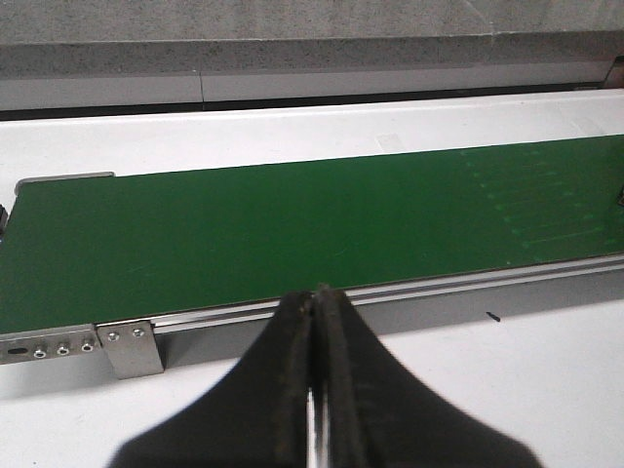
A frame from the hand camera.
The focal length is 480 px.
closest to cam between pixel (x=500, y=30) and pixel (x=444, y=374)?
pixel (x=444, y=374)

How far away does pixel (x=476, y=316) sit from the point where this was shot? [mm]
418

I'd like the distance from the camera to pixel (x=317, y=101). [mm]
644

If you stretched a string from pixel (x=500, y=30) straight to pixel (x=444, y=374), how long would it be? [mm]
452

Determine the distance from pixel (x=317, y=101) to pixel (x=476, y=316). [mm]
356

Work out how far pixel (x=153, y=228) is from the camera's viewpoint. [mm]
377

From where this photo was taken, how far away is pixel (x=577, y=98)? [mm]
699

What depth does the camera see pixel (x=599, y=86) at? [mm]
729

